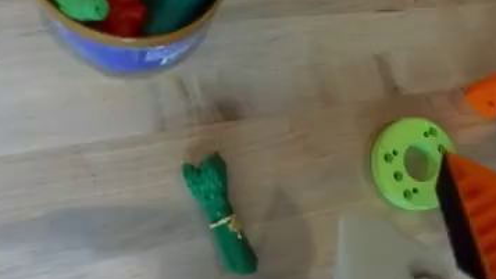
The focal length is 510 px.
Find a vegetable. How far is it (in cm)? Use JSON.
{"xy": [221, 217], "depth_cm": 40.6}
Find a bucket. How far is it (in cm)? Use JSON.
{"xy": [131, 53], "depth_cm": 35.1}
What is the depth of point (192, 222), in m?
0.416
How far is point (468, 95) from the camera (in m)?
0.531
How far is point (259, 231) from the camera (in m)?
0.434
